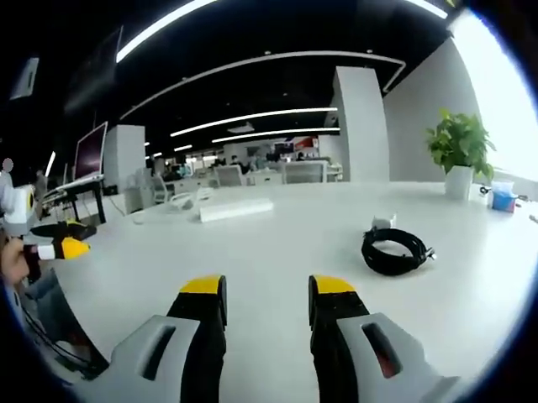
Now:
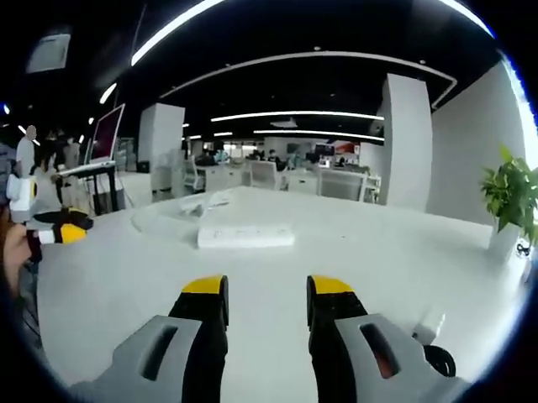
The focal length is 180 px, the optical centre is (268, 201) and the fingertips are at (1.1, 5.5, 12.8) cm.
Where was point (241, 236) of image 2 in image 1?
[235, 206]
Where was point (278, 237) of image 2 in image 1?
[263, 203]
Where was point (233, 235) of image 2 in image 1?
[227, 208]
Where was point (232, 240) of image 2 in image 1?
[227, 212]
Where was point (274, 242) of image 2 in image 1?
[261, 207]
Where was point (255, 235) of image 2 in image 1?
[244, 206]
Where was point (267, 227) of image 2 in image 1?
[252, 201]
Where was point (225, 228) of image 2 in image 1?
[219, 206]
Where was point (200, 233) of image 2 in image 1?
[200, 211]
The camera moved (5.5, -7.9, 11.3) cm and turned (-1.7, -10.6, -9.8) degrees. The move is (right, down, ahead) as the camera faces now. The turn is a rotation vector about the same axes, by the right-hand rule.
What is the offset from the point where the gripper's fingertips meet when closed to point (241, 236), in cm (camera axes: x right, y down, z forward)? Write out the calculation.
Match in image 1: (235, 206)
Lens distortion: small
Without the rotation = (235, 206) rotated by (1.7, 10.6, 9.8) degrees = (269, 198)
Parallax in y = 198 - 236 = -38 px
Pixels from centre = 198 - 201 = -3 px
Depth = (focal length × move down - pixels from centre × move ahead) / parallax = (180 × (-7.9) - (-3) × 11.3) / (-38) = (-1422 - (-33.9)) / (-38) = -1388.1 / (-38) = 36.5 cm
Right of the camera = (x - centre x) × depth / focal length = (241 - 268) × 36.5 / 180 = -5.5 cm
Down from the camera = (y - centre y) × depth / focal length = (236 - 201) × 36.5 / 180 = 7.1 cm
From the fingertips = (right, down, depth) - fingertips = (-5.5, 7.1, 36.5) - (1.1, 5.5, 12.8) = (-6.6, 1.6, 23.7) cm
Between the fingers? no
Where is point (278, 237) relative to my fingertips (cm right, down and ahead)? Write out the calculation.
Match in image 1: (263, 203)
Lens distortion: small
Without the rotation = (263, 203) rotated by (1.7, 10.6, 9.8) degrees = (297, 200)
Parallax in y = 200 - 237 = -37 px
Pixels from centre = 200 - 201 = -1 px
Depth = (focal length × move down - pixels from centre × move ahead) / parallax = (180 × (-7.9) - (-1) × 11.3) / (-37) = (-1422 - (-11.3)) / (-37) = -1410.7 / (-37) = 38.1 cm
Right of the camera = (x - centre x) × depth / focal length = (278 - 268) × 38.1 / 180 = 2.1 cm
Down from the camera = (y - centre y) × depth / focal length = (237 - 201) × 38.1 / 180 = 7.6 cm
From the fingertips = (right, down, depth) - fingertips = (2.1, 7.6, 38.1) - (1.1, 5.5, 12.8) = (1.0, 2.1, 25.3) cm
Between the fingers? no
